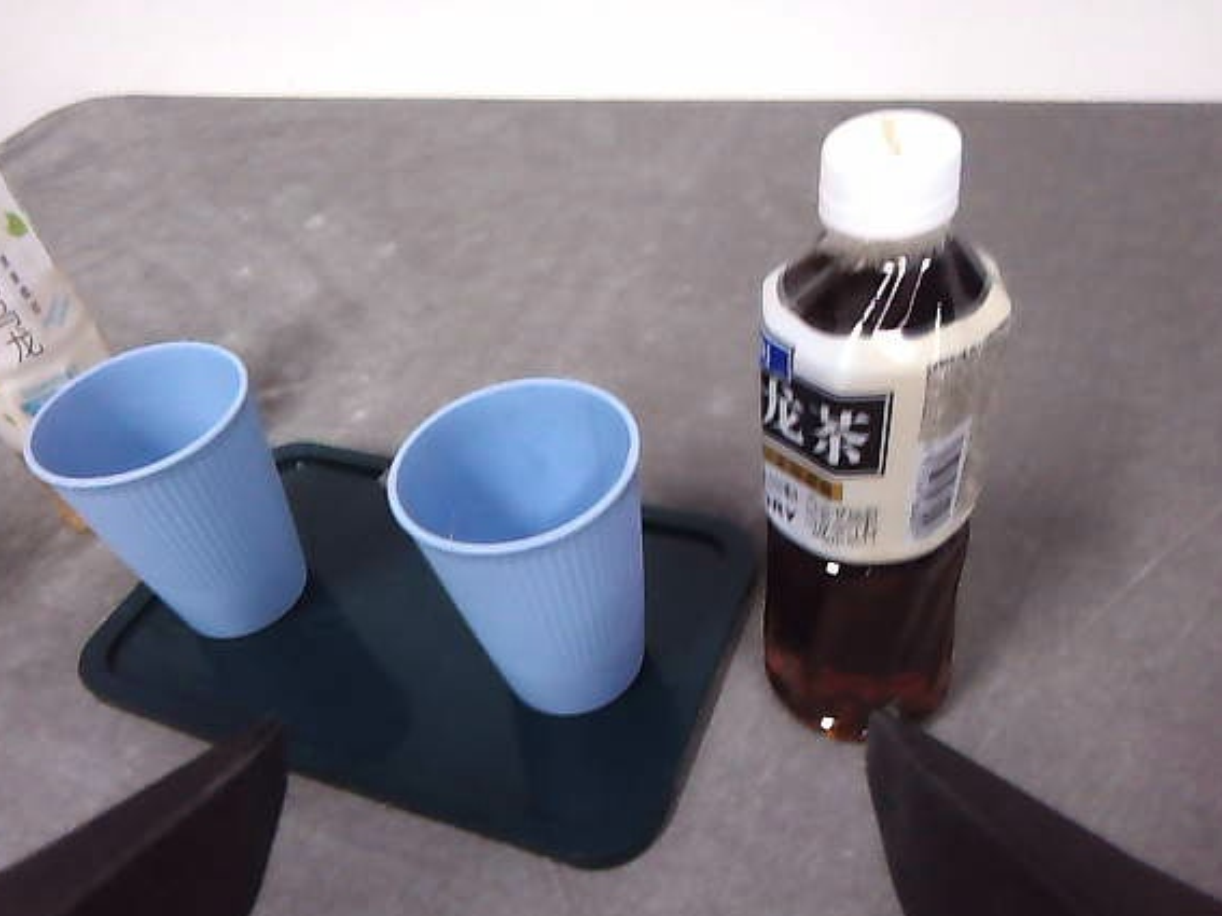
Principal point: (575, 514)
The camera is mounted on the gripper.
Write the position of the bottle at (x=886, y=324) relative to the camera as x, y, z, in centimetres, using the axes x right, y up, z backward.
(7.1, 4.3, -22.3)
